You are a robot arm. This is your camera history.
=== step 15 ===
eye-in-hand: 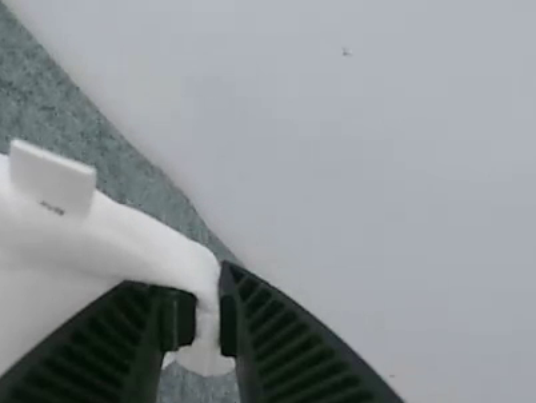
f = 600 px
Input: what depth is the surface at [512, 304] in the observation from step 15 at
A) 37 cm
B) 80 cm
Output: A
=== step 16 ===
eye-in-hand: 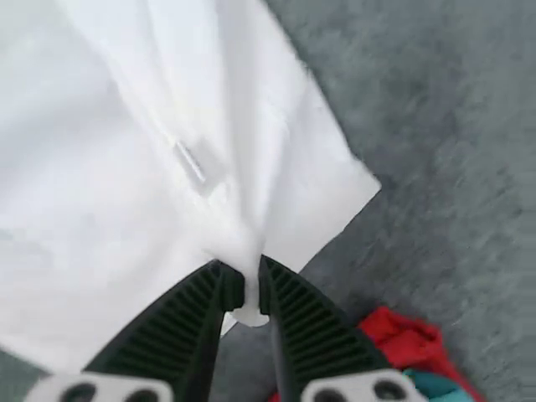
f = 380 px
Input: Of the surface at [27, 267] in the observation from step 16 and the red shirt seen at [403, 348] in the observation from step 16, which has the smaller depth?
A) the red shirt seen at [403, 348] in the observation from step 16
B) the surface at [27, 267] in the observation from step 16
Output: B
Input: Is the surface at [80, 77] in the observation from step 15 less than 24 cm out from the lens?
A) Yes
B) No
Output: B
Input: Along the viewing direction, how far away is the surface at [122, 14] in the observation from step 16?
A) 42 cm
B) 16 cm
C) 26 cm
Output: B
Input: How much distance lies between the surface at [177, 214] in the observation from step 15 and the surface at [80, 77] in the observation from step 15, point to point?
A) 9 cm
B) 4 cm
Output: A
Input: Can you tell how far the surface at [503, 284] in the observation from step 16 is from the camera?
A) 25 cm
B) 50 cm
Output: A
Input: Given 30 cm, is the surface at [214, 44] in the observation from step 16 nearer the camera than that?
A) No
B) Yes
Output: B
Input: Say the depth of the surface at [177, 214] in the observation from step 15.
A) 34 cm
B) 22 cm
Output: A
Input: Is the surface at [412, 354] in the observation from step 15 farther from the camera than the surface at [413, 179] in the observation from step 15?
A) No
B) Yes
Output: B
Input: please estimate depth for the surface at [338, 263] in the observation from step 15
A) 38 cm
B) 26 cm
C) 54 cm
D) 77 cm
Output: A
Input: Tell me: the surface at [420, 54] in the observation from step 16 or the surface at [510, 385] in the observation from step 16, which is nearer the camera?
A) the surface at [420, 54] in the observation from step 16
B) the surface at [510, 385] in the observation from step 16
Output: A
